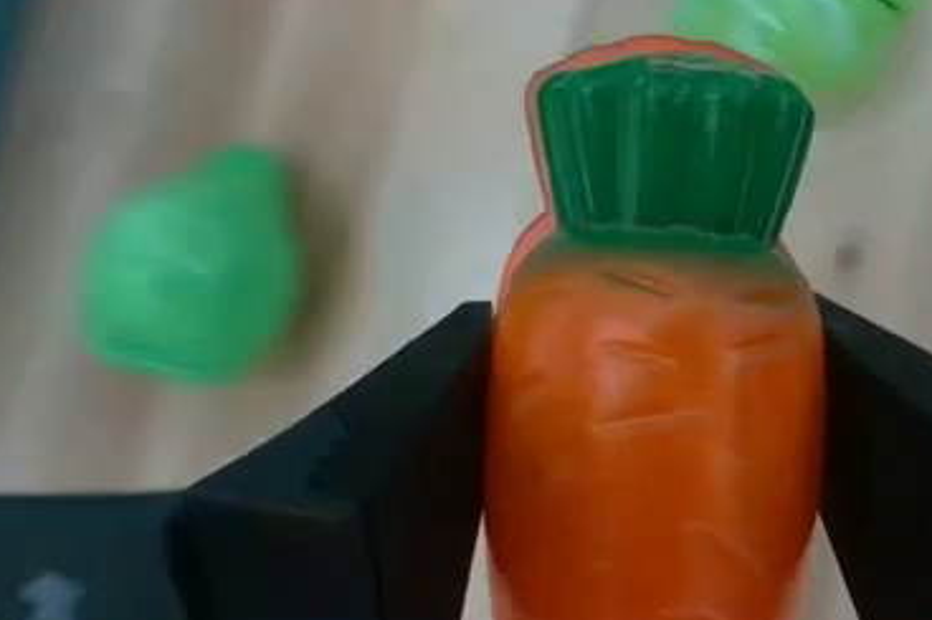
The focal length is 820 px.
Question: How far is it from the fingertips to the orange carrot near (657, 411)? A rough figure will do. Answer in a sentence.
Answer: From the fingertips, the distance to the orange carrot near (657, 411) comes to 3 centimeters.

